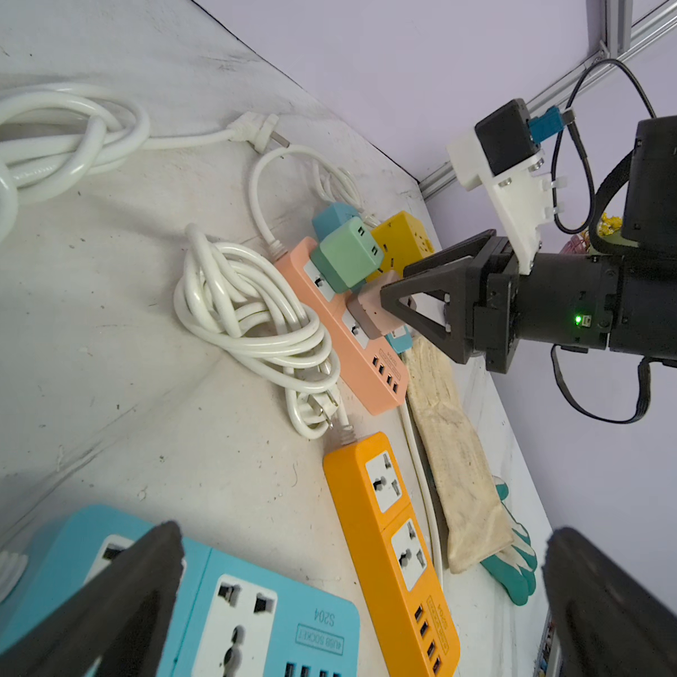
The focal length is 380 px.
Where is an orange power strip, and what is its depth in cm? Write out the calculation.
Location: (372, 368)
Edges: (288, 253), (397, 406)
Size in the image = sqrt((397 - 288)^2 + (406 - 253)^2) = 188 px
True size ≈ 15.5 cm
Depth = focal length * true size / size in the image = 380 * 15.5 / 188 = 31.3 cm
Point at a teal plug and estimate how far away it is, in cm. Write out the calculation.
Location: (346, 257)
Edges: (321, 275), (374, 237)
Size in the image = sqrt((374 - 321)^2 + (275 - 237)^2) = 65 px
True size ≈ 5.2 cm
Depth = focal length * true size / size in the image = 380 * 5.2 / 65 = 30.4 cm
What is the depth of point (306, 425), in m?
0.270
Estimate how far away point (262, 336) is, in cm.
26.5
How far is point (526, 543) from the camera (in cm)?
48.2
